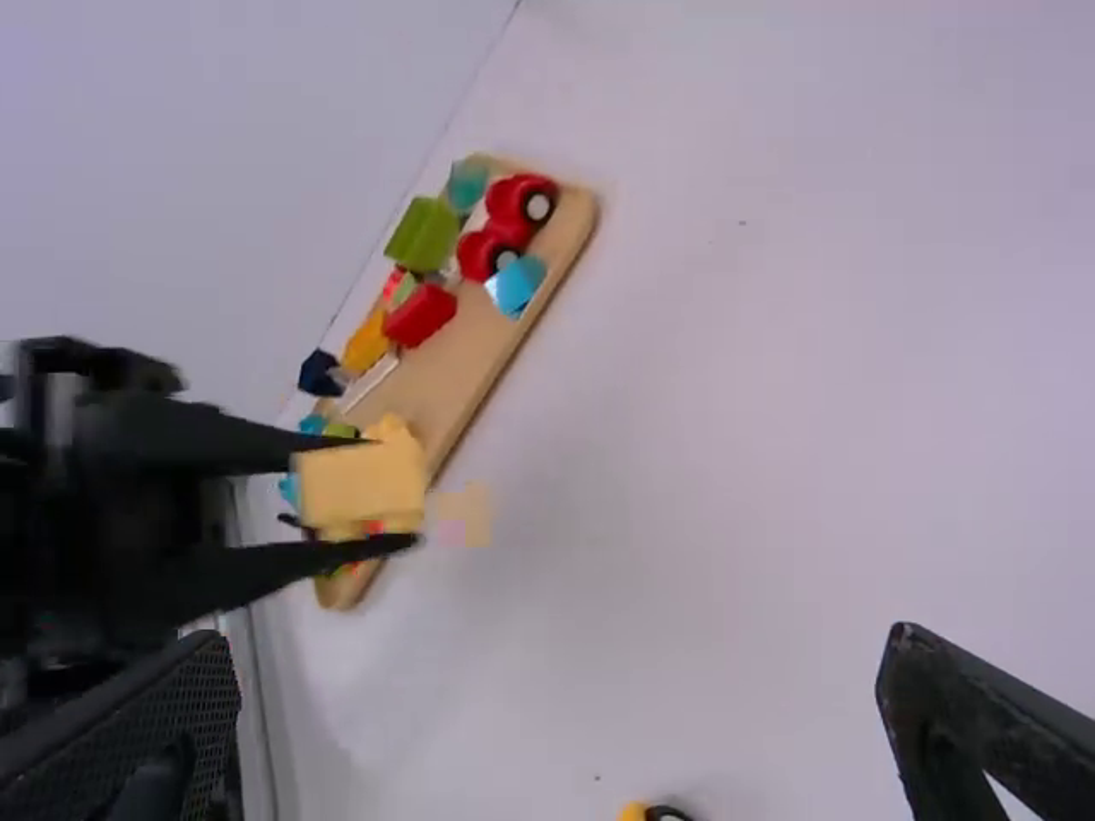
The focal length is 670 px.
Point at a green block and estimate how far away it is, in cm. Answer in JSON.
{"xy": [423, 240], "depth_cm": 57.0}
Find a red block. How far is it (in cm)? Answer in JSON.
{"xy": [428, 308], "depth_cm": 56.4}
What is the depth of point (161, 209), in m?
0.70
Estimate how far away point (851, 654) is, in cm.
24.3
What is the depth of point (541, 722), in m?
0.34
